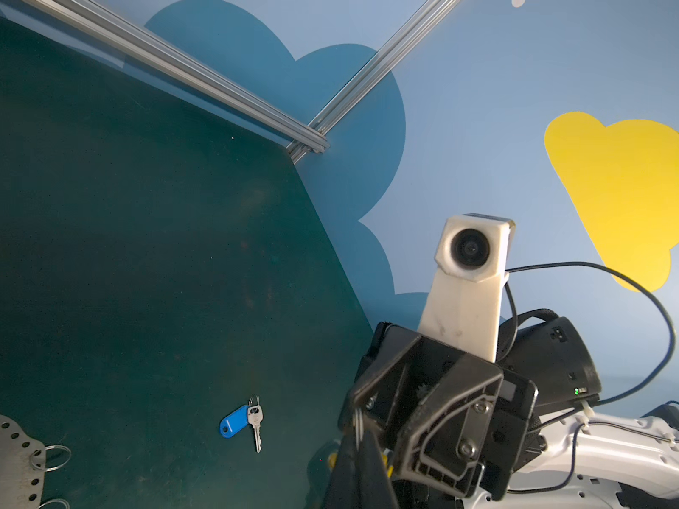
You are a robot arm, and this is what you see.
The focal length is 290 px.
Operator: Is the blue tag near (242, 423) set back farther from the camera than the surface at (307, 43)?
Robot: nope
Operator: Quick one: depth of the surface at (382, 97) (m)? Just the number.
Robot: 0.737
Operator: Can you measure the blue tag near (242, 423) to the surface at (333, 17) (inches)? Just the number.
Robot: 26.2
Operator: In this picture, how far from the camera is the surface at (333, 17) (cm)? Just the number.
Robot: 58.4
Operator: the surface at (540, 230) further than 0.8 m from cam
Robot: nope
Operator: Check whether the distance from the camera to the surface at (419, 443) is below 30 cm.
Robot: yep
